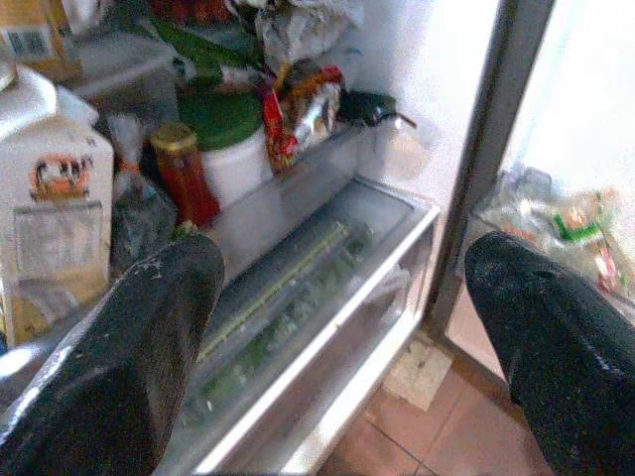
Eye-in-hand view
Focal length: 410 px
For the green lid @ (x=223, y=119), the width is 74 mm.
